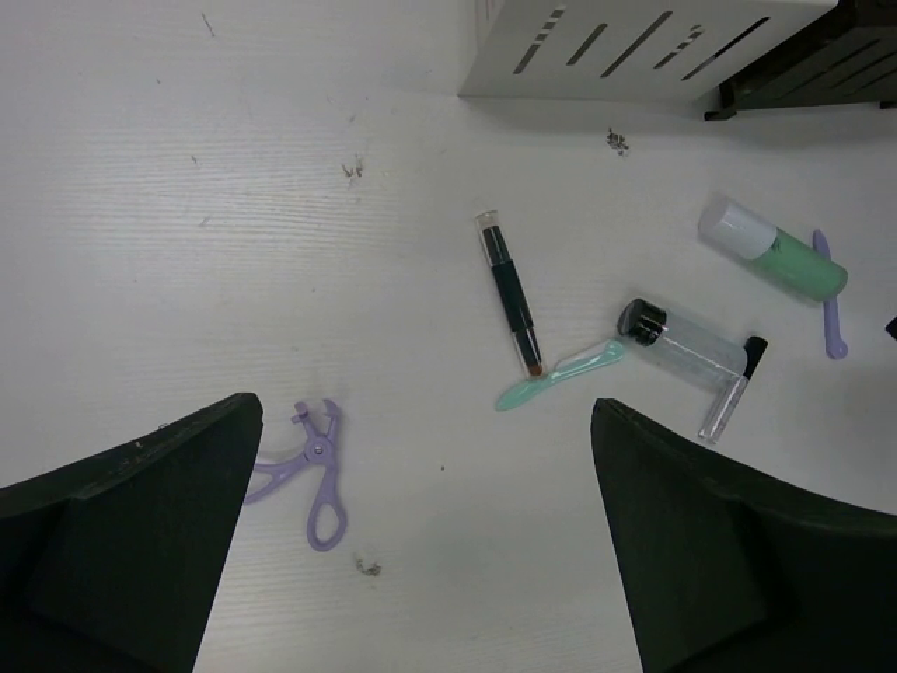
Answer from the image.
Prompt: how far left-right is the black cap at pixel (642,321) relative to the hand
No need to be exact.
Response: Right: 14 centimeters

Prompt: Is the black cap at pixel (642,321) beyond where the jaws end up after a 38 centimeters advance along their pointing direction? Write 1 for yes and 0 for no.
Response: 0

